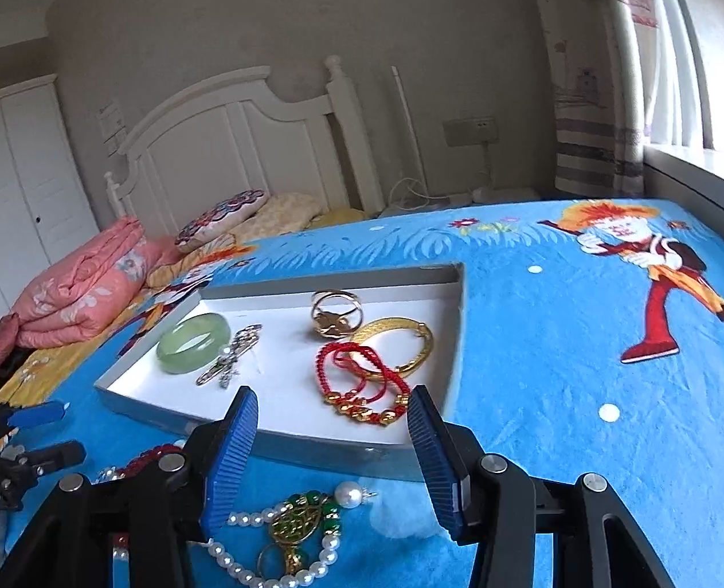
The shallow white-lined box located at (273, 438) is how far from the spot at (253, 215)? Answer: The spot at (253, 215) and the shallow white-lined box located at (273, 438) sit about 110.4 cm from each other.
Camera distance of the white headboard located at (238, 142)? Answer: Measured from the camera, the white headboard located at (238, 142) is 126.1 cm away.
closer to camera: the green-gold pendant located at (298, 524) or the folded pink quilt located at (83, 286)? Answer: Of the folded pink quilt located at (83, 286) and the green-gold pendant located at (298, 524), the one nearer the lens is the green-gold pendant.
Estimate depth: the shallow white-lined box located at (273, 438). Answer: In this image, the depth of the shallow white-lined box located at (273, 438) is roughly 16.3 cm.
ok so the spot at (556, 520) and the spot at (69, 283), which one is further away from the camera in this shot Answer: Of the spot at (556, 520) and the spot at (69, 283), the more distant from the viewpoint is the spot at (69, 283).
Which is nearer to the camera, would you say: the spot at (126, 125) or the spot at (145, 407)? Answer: The spot at (126, 125) and the spot at (145, 407) differ in depth, and the closer of them is the spot at (145, 407).
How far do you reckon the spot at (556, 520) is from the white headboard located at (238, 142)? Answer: The direct distance between the spot at (556, 520) and the white headboard located at (238, 142) works out to 146.8 cm.
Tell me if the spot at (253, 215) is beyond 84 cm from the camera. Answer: Yes
